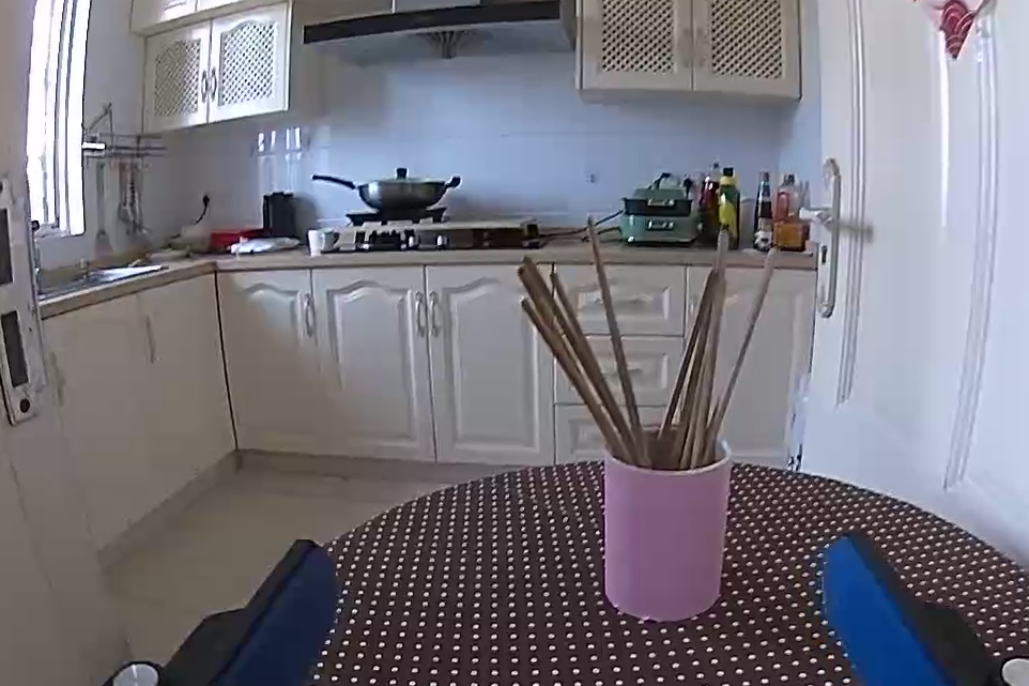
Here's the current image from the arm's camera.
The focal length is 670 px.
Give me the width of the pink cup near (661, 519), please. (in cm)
Somewhere near 7.6 cm.
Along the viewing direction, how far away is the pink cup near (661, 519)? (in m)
About 0.389 m.
